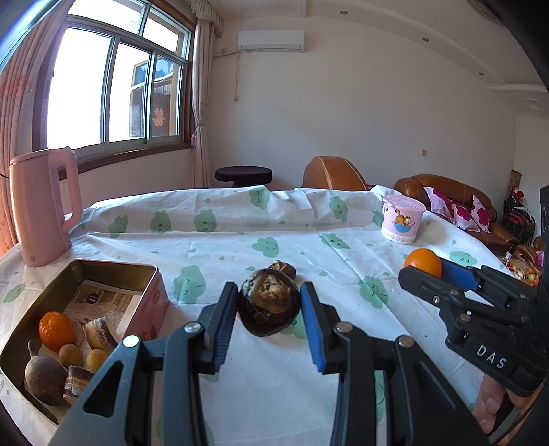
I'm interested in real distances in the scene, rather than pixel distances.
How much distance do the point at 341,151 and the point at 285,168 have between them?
72.7 cm

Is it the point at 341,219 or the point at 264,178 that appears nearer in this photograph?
the point at 341,219

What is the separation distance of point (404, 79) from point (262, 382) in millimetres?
3174

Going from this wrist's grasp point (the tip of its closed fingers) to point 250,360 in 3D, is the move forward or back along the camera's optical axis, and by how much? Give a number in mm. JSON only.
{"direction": "forward", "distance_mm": 31}

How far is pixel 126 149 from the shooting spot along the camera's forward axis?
4.059 ft

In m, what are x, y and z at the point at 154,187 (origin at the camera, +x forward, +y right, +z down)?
(1.609, -1.000, -0.414)

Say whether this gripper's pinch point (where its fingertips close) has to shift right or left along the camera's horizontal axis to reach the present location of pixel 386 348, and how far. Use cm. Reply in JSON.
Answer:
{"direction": "right", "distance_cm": 4.7}

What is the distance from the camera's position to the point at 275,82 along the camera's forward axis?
79.21 inches

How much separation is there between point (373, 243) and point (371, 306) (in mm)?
192

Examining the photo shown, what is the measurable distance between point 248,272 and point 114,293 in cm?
18.8

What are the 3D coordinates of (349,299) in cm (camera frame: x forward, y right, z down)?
(23.2, 9.8, 7.8)

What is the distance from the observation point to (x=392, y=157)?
2.202 m

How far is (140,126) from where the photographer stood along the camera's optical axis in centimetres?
137.1

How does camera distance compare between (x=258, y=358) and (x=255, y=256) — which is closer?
(x=258, y=358)

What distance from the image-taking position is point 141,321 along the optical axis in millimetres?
146

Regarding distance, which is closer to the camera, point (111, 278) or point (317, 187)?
point (111, 278)

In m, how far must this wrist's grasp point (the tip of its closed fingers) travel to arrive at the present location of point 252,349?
0.083

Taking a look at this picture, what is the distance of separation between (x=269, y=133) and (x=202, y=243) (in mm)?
2303

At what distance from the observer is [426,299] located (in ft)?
0.345

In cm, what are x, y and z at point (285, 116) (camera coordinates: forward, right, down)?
(218.8, 19.7, -139.0)

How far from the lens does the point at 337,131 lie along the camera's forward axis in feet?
7.179

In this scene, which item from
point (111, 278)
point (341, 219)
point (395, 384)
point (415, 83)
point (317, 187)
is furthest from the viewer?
point (415, 83)

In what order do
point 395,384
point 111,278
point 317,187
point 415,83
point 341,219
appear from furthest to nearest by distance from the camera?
point 415,83 > point 317,187 > point 341,219 > point 111,278 > point 395,384

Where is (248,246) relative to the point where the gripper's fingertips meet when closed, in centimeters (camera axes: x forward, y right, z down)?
(21.8, -3.4, -1.6)

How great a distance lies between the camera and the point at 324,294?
24.3 centimetres

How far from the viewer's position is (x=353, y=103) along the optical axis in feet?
6.579

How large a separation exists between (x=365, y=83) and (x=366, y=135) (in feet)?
2.289
